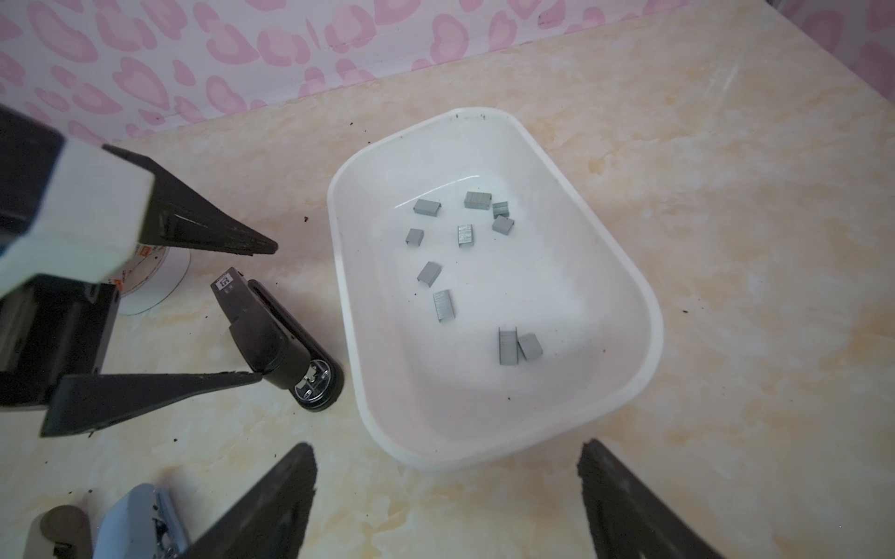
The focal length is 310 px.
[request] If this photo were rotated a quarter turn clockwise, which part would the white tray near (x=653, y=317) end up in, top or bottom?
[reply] bottom
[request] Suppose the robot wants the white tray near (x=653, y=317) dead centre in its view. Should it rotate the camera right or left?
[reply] right
